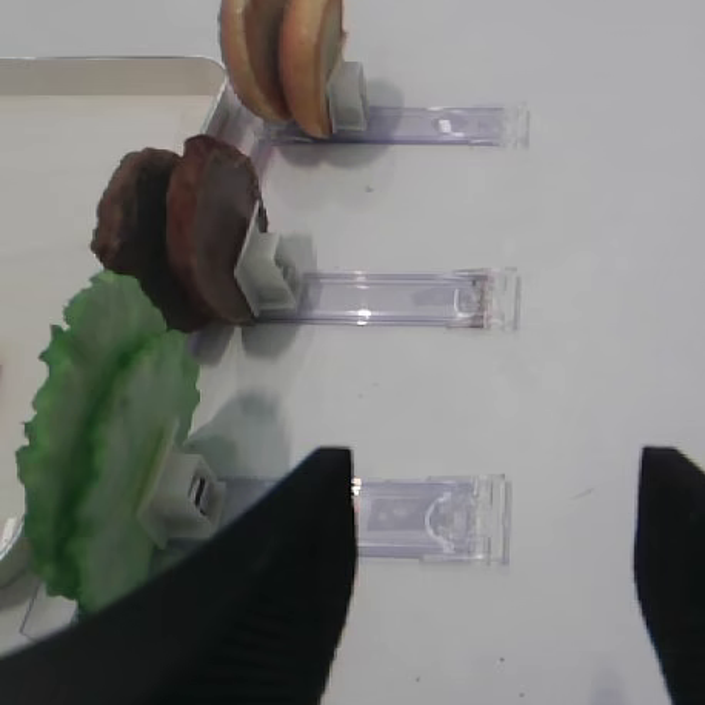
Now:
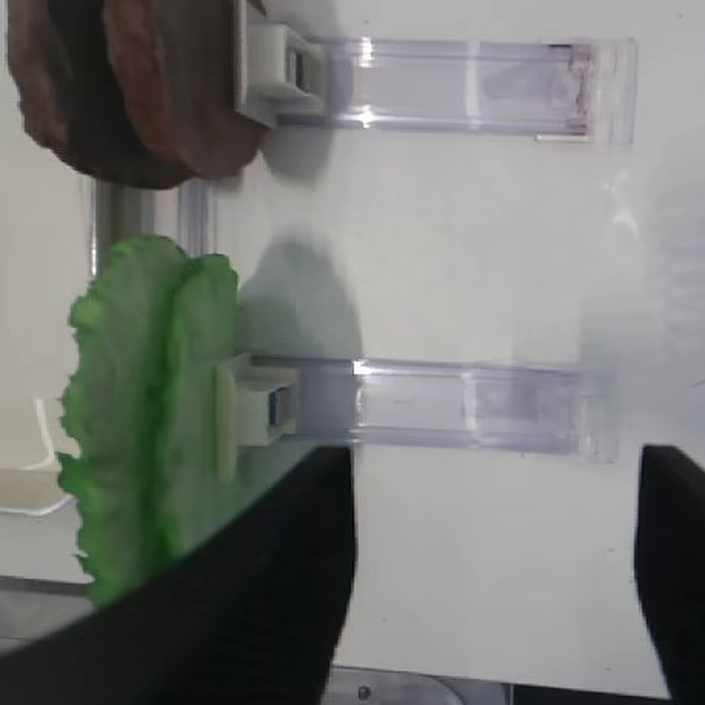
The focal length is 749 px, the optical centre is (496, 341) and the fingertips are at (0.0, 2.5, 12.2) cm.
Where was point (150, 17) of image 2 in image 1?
[199, 175]
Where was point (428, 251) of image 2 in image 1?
[357, 402]
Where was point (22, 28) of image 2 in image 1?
[116, 185]
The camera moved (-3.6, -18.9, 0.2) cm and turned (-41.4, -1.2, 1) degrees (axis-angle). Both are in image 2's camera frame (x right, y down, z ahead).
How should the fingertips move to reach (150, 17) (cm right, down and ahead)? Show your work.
Same point in image 1: (199, 175)
Lens distortion: small
With the camera's turn undone = (199, 175) rotated by (41.4, 1.2, -1) degrees = (22, -665)
Disparity in y = -665 - 17 = -682 px
Pixels from centre = -665 - 341 = -1006 px
Depth = (focal length * move down - pixels from centre * move ahead) / disparity = (749 * (-18.9) - (-1006) * 0.2) / (-682) = (-14156.1 - (-201.2)) / (-682) = -13954.9 / (-682) = 20.5 cm
Right of the camera = (x - centre x) * depth / focal length = (150 - 496) * 20.5 / 749 = -9.5 cm
Down from the camera = (y - centre y) * depth / focal length = (17 - 341) * 20.5 / 749 = -8.9 cm
From the fingertips = (right, down, depth) - fingertips = (-9.5, -8.9, 20.5) - (0.0, 2.5, 12.2) = (-9.5, -11.4, 8.3) cm
If I closed now, would that point be between the fingertips? no
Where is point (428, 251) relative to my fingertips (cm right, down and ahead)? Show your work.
Same point in image 1: (357, 402)
Lens distortion: small
With the camera's turn undone = (357, 402) rotated by (41.4, 1.2, -1) degrees = (338, -214)
Disparity in y = -214 - 251 = -465 px
Pixels from centre = -214 - 341 = -555 px
Depth = (focal length * move down - pixels from centre * move ahead) / disparity = (749 * (-18.9) - (-555) * 0.2) / (-465) = (-14156.1 - (-111)) / (-465) = -14045.1 / (-465) = 30.2 cm
Right of the camera = (x - centre x) * depth / focal length = (428 - 496) * 30.2 / 749 = -2.7 cm
Down from the camera = (y - centre y) * depth / focal length = (251 - 341) * 30.2 / 749 = -3.6 cm
From the fingertips = (right, down, depth) - fingertips = (-2.7, -3.6, 30.2) - (0.0, 2.5, 12.2) = (-2.7, -6.1, 18.0) cm
If I closed now, would that point be between the fingertips? no
